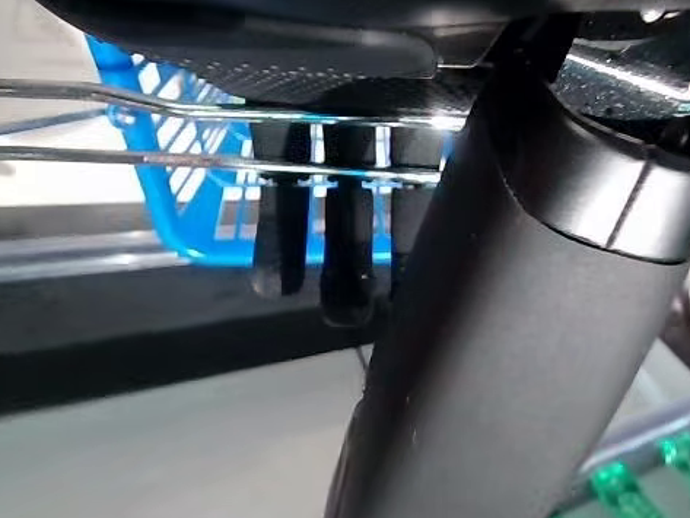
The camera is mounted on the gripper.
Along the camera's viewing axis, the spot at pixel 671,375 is 114.0 cm out.
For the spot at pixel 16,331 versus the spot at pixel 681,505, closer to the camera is the spot at pixel 16,331.
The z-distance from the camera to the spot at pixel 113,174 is 73.5 cm.
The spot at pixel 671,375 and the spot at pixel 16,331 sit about 135.8 cm from each other.
